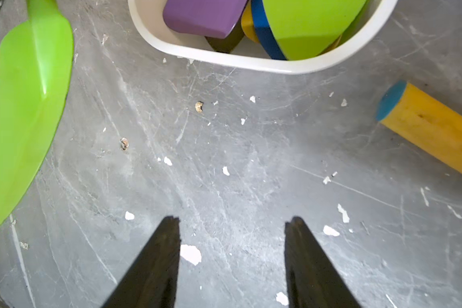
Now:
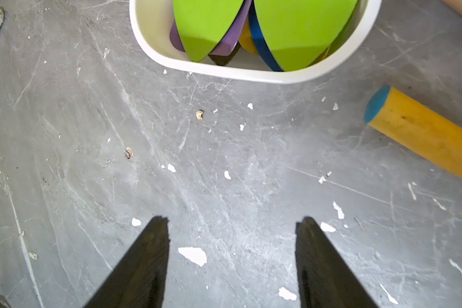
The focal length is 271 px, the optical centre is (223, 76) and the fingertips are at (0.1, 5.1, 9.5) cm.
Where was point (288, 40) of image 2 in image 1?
[295, 29]
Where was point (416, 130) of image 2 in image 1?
[435, 130]
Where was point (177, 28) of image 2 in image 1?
[179, 13]
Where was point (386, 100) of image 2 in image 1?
[401, 97]
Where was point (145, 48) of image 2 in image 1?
[144, 34]
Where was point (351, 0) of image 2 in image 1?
out of view
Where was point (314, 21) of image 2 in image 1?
[324, 9]
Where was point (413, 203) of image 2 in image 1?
[425, 210]
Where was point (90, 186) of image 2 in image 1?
[83, 177]
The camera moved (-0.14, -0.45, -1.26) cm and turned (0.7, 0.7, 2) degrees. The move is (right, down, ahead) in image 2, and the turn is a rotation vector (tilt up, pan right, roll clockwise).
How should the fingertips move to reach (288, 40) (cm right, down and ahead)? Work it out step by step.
Same point in image 1: (295, 29)
Lens distortion: small
Corrected for the turn = (295, 29) rotated by (-0.7, -0.7, -2) degrees = (290, 30)
Shift in y = 30 - 40 = -10 px
Pixels from centre = 30 - 76 = -46 px
Depth = (focal length × move down - pixels from centre × move ahead) / shift = (271 × (-0.45) - (-46) × (-1.26)) / (-10) = (-121.95 - 57.96) / (-10) = -179.91 / (-10) = 18.0 cm
Right of the camera ≈ 4.3 cm
Down from the camera ≈ -2.2 cm
Offset = (right, down, depth) - fingertips = (4.3, -2.2, 18.0) - (0.1, 5.1, 9.5) = (4.2, -7.3, 8.5) cm
Between the fingers? no
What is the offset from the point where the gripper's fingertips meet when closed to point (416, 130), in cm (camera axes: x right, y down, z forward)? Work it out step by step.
Same point in image 1: (435, 130)
Lens distortion: small
Corrected for the turn = (435, 130) rotated by (-0.7, -0.7, -2) degrees = (432, 126)
Shift in x = 432 - 416 = 16 px
Pixels from centre = 432 - 223 = 209 px
Depth = (focal length × move right - pixels from centre × move ahead) / shift = (271 × (-0.14) - 209 × (-1.26)) / 16 = (-37.94 - (-263.34)) / 16 = 225.4 / 16 = 14.1 cm
Right of the camera ≈ 10.1 cm
Down from the camera ≈ 2.6 cm
Offset = (right, down, depth) - fingertips = (10.1, 2.6, 14.1) - (0.1, 5.1, 9.5) = (10.0, -2.5, 4.6) cm
Between the fingers? no
